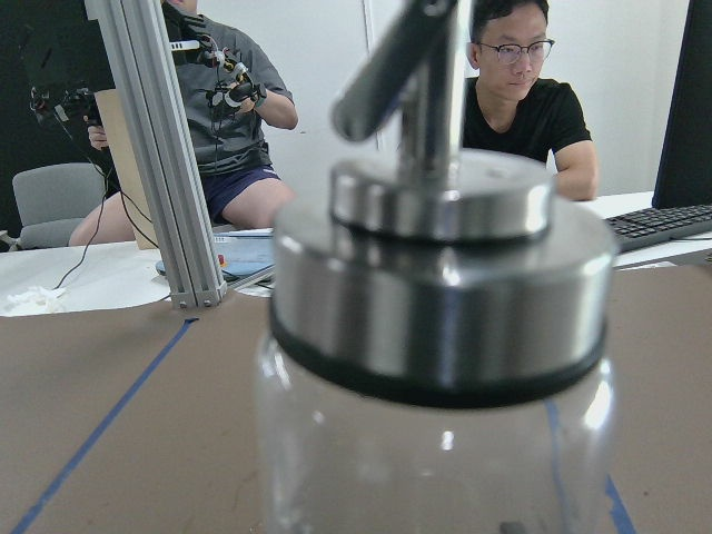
**Question:** Along the camera's viewing axis, how much farther is point (62,258) than point (691,374)?
**Answer:** ~92.9 centimetres

**Question:** Along the camera's viewing axis, how much farther is point (638,216) than point (167,402)?
**Answer:** ~54.8 centimetres

**Question:** Along the camera's viewing axis, how much farther is point (501,60) than point (55,514)?
**Answer:** ~83.2 centimetres

**Question:** What's the camera's distance to point (678,309)?
**Answer:** ~51.8 centimetres

**Question:** What's the distance between point (501,60) and point (691,374)?
**Answer:** ~96.1 centimetres

